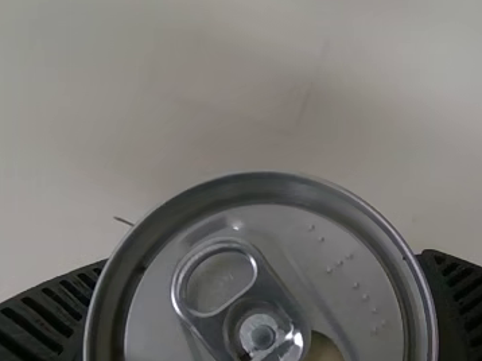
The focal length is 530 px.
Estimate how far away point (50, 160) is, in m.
0.26
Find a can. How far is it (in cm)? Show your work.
Pixel: (260, 346)
Endpoints: (85, 350), (436, 350)
Size in pixels = 436 - 85 = 351 px
Actual size ≈ 5.5 cm
Distance = focal length * actual size / size in pixels = 530 * 5.5 / 351 = 8.3 cm
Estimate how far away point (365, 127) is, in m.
0.26
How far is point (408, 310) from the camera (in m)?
0.09
